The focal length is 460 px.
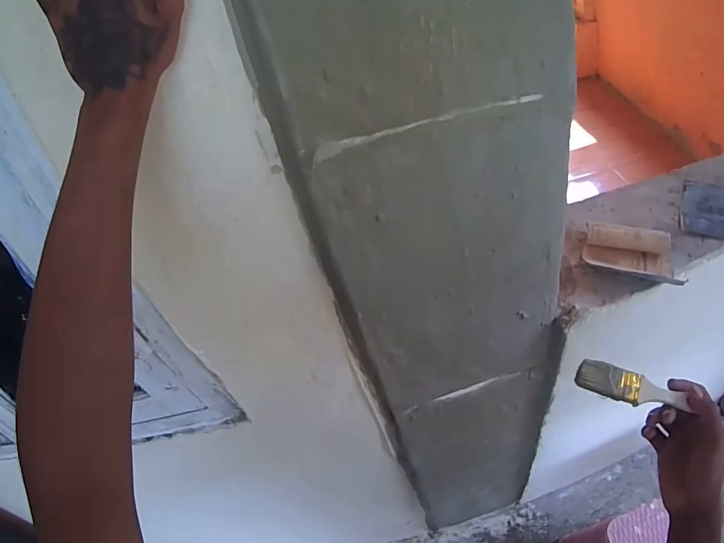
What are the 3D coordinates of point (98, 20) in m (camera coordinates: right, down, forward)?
(-0.178, -0.162, 0.237)

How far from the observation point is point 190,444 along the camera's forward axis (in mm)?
714

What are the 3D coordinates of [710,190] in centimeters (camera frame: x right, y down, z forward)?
(61.5, -13.2, 63.9)

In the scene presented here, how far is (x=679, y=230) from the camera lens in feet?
2.112

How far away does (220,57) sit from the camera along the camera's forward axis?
315mm

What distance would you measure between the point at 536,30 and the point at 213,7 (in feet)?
0.854

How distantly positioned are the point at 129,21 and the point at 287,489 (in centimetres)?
93.1

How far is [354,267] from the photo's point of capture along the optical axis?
1.539 ft

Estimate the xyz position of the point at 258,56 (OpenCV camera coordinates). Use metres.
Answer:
(-0.080, -0.160, 0.316)

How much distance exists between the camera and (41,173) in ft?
1.125

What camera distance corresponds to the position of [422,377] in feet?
2.122

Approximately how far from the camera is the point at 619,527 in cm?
86.0

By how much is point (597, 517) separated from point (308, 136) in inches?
62.18

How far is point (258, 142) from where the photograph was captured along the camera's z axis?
14.71 inches

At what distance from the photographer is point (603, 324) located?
62.4cm
